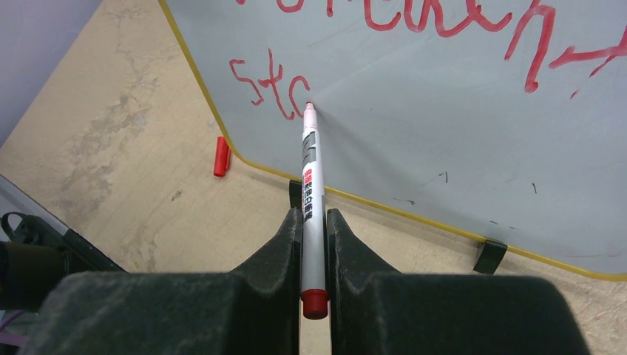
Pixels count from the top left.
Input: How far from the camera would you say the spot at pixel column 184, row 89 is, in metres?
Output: 0.387 m
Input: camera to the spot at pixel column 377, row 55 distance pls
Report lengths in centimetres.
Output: 15.4 cm
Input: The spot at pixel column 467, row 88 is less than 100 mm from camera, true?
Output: no
